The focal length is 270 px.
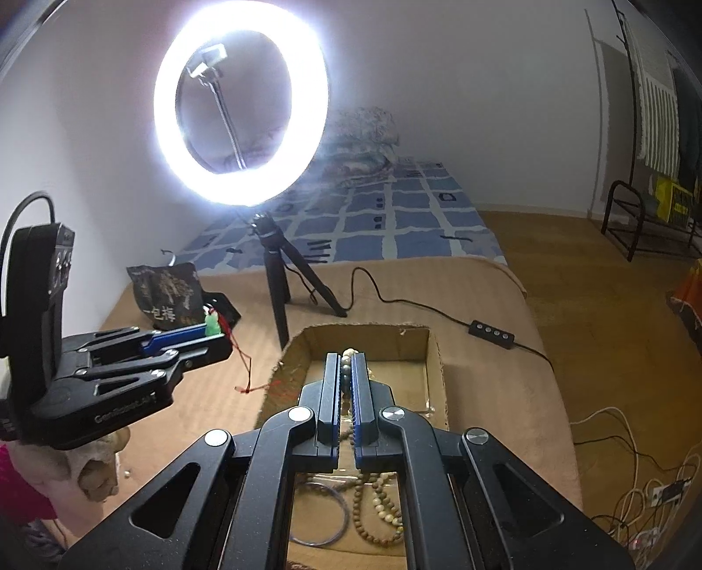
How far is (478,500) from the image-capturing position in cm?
4.5

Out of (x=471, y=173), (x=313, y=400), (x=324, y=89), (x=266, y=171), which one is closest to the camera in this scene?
(x=313, y=400)

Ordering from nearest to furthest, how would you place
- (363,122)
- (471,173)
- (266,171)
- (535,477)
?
1. (535,477)
2. (266,171)
3. (363,122)
4. (471,173)

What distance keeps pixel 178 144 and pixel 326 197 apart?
738 millimetres

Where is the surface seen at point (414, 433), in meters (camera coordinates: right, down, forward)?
(0.020, 0.041, 0.068)

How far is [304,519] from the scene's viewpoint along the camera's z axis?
19.0cm

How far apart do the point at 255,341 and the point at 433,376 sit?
0.920 ft

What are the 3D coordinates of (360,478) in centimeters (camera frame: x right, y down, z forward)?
(1.5, 18.0, 21.6)

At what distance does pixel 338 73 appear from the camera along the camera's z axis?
107.0cm

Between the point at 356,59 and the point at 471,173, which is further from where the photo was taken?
the point at 471,173

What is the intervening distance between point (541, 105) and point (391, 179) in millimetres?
1086

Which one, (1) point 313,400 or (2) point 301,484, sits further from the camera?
(2) point 301,484

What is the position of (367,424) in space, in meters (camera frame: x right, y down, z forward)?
(0.007, 0.040, 0.074)

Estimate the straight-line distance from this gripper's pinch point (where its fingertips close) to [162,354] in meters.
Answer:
0.12

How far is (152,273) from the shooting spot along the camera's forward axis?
39.3 cm

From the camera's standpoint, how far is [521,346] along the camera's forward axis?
0.32 meters

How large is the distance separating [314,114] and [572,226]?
1.73m

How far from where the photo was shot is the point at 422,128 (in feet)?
3.98

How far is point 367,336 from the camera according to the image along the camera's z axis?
32.5 cm

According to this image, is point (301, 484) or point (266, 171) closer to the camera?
point (301, 484)

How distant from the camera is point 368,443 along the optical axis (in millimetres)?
70

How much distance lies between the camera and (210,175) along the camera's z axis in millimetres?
291

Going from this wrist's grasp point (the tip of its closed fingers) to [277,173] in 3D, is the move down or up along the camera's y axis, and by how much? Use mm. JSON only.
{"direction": "up", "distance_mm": 162}

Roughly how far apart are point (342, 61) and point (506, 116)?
36.75 inches

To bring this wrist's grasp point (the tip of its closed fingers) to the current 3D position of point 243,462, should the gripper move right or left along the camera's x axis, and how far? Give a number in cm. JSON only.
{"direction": "left", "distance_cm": 3.0}

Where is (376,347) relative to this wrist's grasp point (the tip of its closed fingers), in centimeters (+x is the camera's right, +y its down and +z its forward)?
(3.8, 3.3, 20.2)

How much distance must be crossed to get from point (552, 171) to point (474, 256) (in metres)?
1.36
